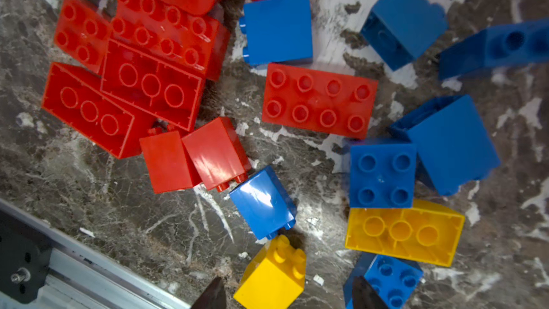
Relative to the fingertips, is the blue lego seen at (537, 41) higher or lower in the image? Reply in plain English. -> The blue lego seen at (537, 41) is higher in the image.
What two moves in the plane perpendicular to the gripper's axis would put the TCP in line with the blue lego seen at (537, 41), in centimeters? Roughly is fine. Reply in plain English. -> To line the gripper up with the blue lego seen at (537, 41) in its own frame, it should move 11 centimeters right and 9 centimeters up.
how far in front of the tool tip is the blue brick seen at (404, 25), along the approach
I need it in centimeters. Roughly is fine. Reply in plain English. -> The forward distance from the fingertips along the gripper's pointing direction to the blue brick seen at (404, 25) is 6 centimeters.
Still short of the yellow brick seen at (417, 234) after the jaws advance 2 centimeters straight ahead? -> yes
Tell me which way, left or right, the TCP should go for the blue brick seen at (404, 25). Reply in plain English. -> Relative to my fingers, the blue brick seen at (404, 25) is on my right.
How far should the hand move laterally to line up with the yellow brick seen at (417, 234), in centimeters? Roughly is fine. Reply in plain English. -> Measured sideways from the fingers, the position of the yellow brick seen at (417, 234) is 8 centimeters right.
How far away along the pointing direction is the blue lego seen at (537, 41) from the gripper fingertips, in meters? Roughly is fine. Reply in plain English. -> The blue lego seen at (537, 41) lies ahead of the gripper tips, along the gripper axis, by 0.04 meters.
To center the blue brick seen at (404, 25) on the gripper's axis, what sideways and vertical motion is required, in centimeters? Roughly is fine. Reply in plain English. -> The alignment correction needed for the blue brick seen at (404, 25) in the gripper frame is 5 centimeters right and 10 centimeters up.
